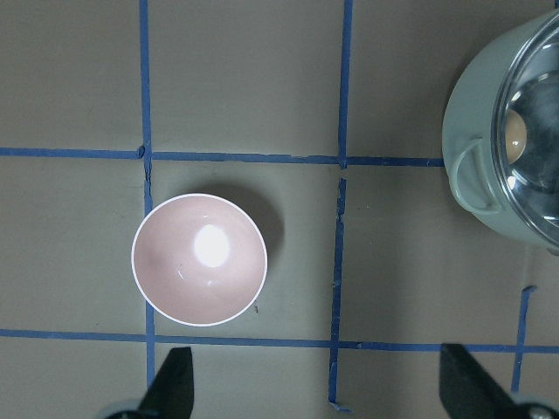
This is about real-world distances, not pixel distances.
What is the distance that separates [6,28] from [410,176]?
0.518 metres

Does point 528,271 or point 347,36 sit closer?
point 347,36

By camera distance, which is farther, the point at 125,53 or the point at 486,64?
the point at 125,53

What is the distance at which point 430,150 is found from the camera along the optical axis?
1.613 feet

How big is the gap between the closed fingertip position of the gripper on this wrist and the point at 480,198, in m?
0.300

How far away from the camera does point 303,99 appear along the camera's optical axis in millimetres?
486

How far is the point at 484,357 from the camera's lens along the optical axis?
527 millimetres

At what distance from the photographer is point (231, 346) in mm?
531

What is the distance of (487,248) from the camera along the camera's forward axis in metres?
0.507

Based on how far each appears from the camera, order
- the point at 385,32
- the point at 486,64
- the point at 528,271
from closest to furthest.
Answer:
1. the point at 486,64
2. the point at 385,32
3. the point at 528,271

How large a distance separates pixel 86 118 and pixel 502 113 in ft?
1.491

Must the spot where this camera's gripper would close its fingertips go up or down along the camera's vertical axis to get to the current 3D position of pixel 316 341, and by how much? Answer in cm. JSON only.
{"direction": "down", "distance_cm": 11.3}

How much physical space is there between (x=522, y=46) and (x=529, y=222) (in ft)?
0.502

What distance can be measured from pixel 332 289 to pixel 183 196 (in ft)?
0.728

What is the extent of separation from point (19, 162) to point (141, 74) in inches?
7.48

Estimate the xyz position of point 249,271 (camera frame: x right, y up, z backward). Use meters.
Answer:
(-0.039, -0.073, -0.485)

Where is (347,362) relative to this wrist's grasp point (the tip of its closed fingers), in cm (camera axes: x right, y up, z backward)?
(7.3, -14.1, -37.1)

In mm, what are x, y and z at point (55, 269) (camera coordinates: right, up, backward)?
(-291, -75, -520)

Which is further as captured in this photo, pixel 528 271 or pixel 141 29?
pixel 528 271

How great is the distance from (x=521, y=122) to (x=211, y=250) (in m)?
0.372

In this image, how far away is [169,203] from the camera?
43.8 centimetres

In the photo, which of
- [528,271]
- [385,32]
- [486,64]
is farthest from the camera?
[528,271]

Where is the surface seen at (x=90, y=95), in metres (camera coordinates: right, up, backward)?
(-0.231, 0.140, -0.489)

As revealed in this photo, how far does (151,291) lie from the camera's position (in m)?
0.458

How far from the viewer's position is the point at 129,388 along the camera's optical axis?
1.777 ft

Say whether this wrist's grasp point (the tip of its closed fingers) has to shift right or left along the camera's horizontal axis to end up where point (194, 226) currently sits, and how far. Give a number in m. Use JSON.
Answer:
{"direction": "left", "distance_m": 0.120}

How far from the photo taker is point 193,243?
1.655ft
